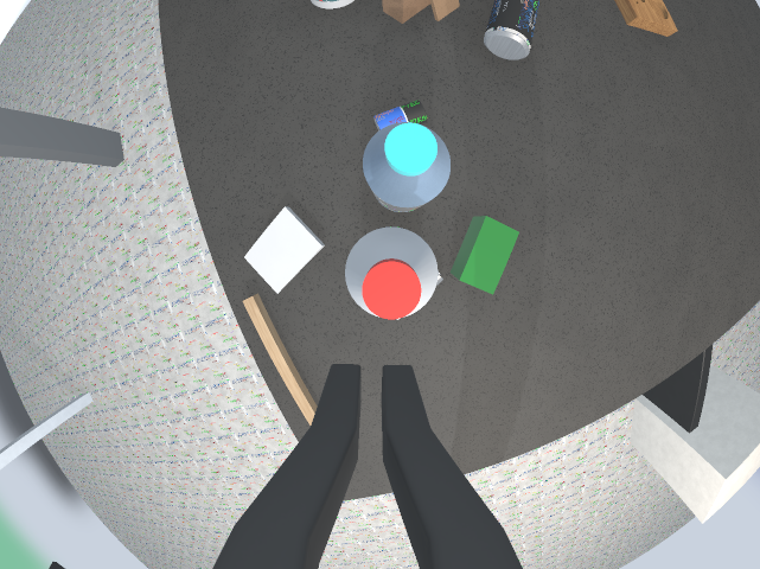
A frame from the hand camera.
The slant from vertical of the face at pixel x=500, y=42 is 1 deg.
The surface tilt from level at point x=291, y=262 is 10 deg.
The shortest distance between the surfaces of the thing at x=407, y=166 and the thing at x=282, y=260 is 2.9 inches.
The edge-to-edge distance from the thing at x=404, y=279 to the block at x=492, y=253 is 1.4 inches.
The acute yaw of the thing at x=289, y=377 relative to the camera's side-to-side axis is 67 deg.
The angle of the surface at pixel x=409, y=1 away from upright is 1 deg.
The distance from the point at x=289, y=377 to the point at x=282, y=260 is 5.4 inches.
